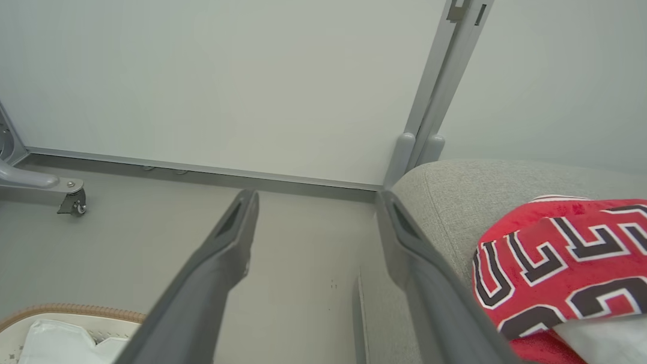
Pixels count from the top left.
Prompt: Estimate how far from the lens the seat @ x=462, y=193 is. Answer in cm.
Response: 35.0cm.

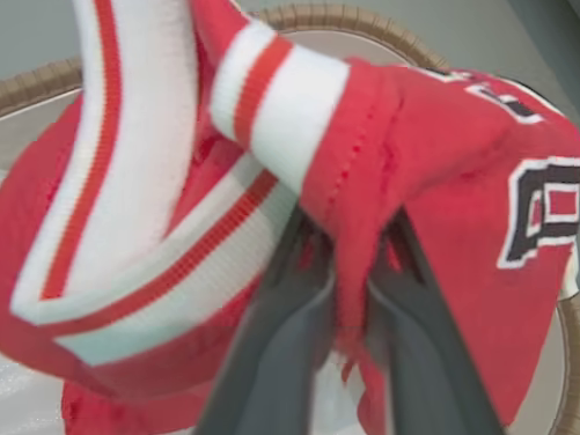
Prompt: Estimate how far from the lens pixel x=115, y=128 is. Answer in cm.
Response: 9.8cm.

